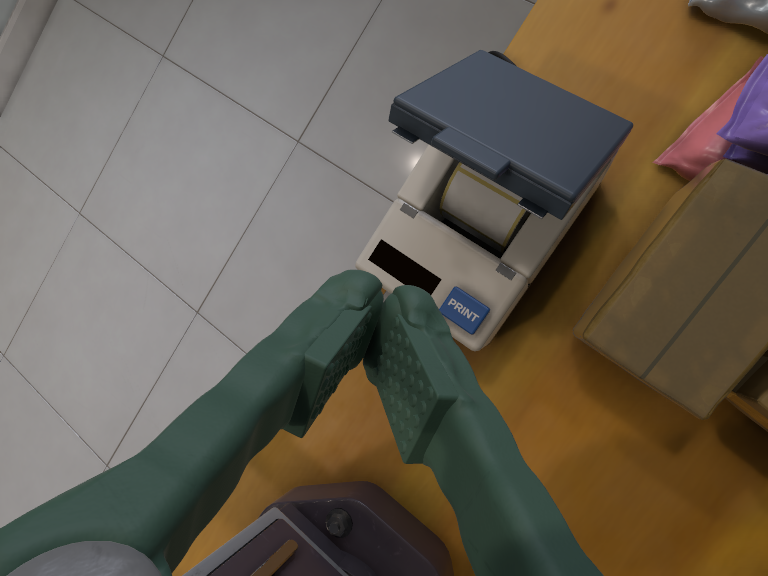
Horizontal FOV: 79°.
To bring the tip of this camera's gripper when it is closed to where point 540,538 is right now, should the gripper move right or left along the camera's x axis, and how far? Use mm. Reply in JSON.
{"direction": "right", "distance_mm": 28}

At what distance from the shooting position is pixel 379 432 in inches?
18.21

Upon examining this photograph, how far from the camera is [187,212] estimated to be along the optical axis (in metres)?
1.47

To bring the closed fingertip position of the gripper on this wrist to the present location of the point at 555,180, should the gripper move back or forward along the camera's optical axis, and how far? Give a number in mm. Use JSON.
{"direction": "forward", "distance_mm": 120}

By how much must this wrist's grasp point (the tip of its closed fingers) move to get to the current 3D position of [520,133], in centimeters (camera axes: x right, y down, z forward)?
(8.5, -10.2, 14.5)

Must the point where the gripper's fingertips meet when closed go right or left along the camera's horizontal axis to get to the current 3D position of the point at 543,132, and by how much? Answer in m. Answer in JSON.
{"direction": "right", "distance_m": 0.101}

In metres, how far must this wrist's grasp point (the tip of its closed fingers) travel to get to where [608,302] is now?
0.23

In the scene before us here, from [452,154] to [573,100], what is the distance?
0.12m

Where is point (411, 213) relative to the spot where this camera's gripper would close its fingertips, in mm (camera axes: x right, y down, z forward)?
(25, -68, 236)

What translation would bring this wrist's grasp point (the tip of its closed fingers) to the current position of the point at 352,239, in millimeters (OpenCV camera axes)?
(-84, -143, 1157)

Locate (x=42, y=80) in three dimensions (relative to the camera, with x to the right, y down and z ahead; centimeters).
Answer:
(-123.9, -75.3, 169.4)

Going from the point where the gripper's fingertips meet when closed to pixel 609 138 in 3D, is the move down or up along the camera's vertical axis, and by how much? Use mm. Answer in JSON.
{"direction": "up", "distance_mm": 103}

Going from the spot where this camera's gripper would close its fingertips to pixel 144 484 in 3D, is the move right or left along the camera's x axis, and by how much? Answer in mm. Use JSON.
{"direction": "left", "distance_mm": 29}

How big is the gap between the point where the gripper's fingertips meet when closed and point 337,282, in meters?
0.02

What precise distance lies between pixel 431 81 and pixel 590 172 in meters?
0.12

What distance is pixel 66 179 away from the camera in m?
1.63

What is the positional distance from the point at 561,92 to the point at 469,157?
119mm

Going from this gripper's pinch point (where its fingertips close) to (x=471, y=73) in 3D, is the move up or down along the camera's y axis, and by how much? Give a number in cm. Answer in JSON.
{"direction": "up", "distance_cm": 15.5}

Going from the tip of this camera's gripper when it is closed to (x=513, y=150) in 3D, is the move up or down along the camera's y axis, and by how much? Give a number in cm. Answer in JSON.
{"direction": "up", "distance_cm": 8.8}

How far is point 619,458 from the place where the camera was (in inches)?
15.63
